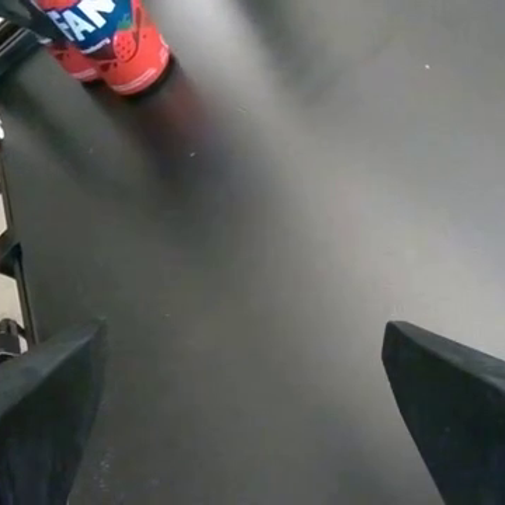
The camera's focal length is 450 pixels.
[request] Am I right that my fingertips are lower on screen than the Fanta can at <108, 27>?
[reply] Yes.
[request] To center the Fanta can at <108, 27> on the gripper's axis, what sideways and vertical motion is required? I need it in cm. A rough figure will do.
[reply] 9 centimeters left and 10 centimeters up.
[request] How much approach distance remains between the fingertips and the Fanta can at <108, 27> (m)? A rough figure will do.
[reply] 0.30 meters.
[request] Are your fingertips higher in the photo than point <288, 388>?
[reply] Yes.
